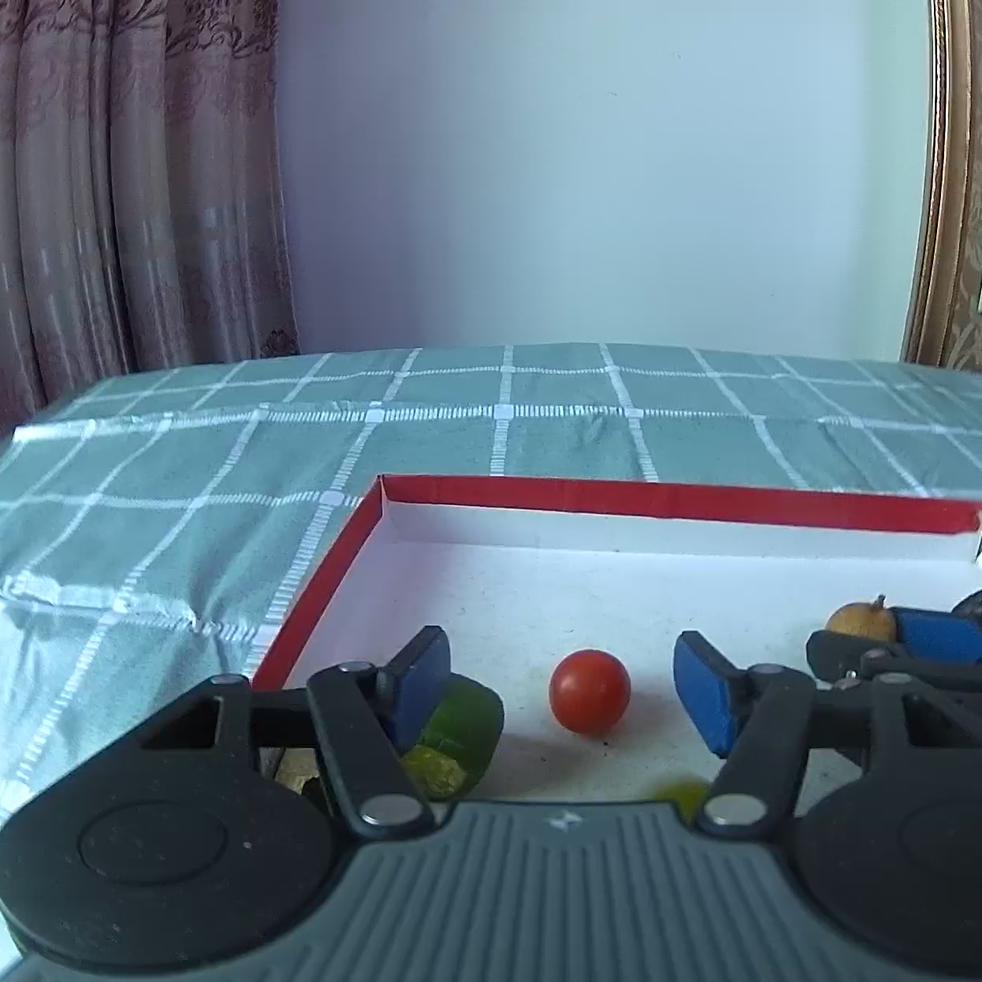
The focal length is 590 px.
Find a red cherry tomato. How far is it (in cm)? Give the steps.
Pixel: (591, 681)
Edge pixels: (549, 692), (630, 692)
Span in pixels = 630 - 549 = 81 px
True span ≈ 2.5 cm
Distance from the camera = focal length × true span / span in pixels = 590 × 2.5 / 81 = 18.2 cm
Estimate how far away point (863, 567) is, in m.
0.257
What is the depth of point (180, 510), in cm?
28.8
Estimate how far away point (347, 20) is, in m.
0.792
